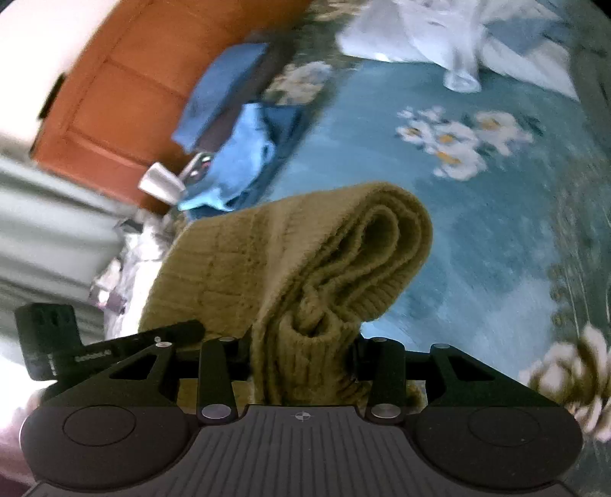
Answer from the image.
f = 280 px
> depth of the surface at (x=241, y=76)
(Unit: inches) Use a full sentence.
Measured from the camera, the surface at (x=241, y=76) is 28 inches away.
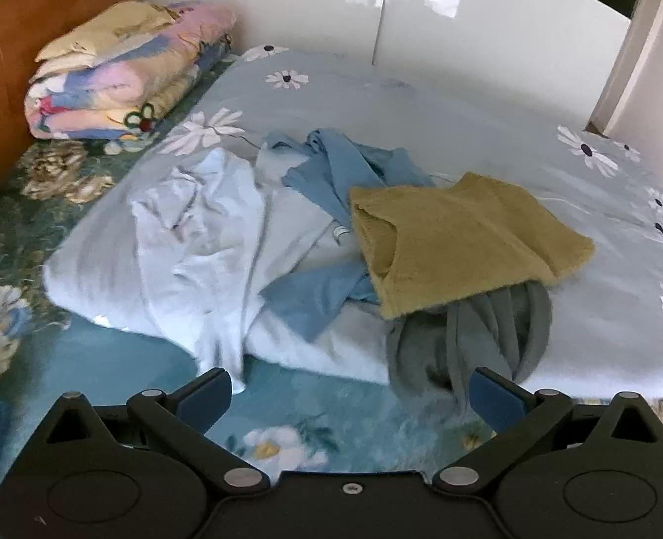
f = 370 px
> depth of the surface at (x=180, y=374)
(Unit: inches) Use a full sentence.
Measured from the camera, the surface at (x=180, y=374) is 17 inches away.
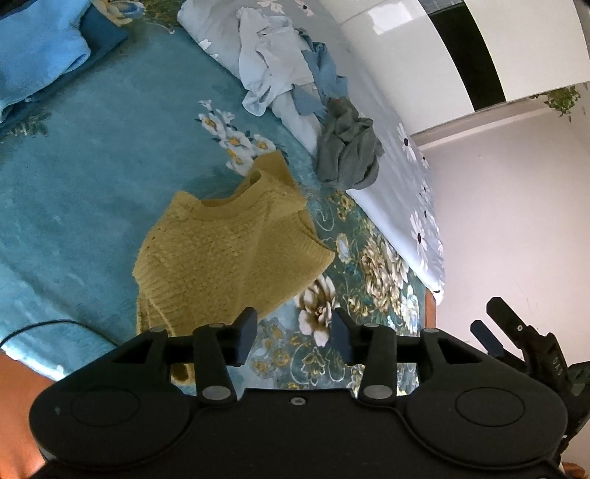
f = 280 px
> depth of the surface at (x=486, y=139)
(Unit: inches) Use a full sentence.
Measured from the camera, the surface at (x=486, y=139) is 105 inches away.
